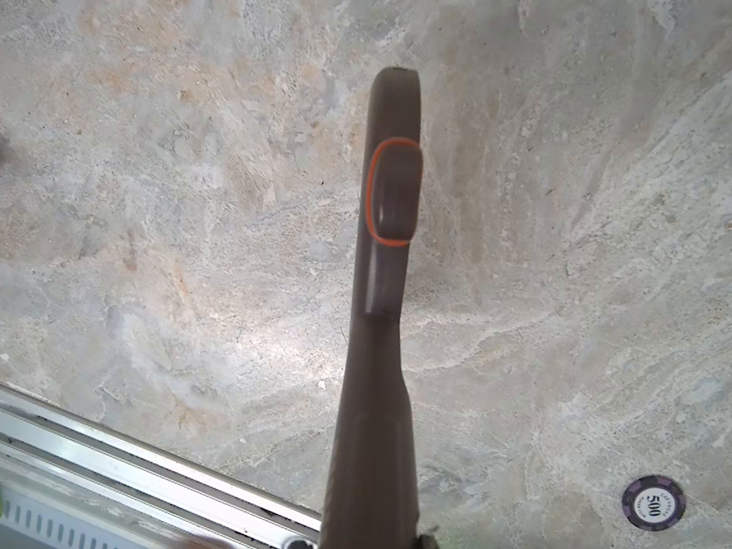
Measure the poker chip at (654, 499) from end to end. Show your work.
True size ~ 4.0 cm
Edges: (654, 474), (654, 531)
Apparent size = 531 - 474 = 57 px
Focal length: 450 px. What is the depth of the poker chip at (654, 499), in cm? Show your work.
Distance = focal length * true size / apparent size = 450 * 4.0 / 57 = 31.6 cm
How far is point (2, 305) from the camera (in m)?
0.37
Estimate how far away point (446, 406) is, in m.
0.33
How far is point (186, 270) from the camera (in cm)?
33.8
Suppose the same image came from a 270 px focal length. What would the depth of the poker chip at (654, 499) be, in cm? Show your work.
Distance = focal length * true size / apparent size = 270 * 4.0 / 57 = 18.9 cm
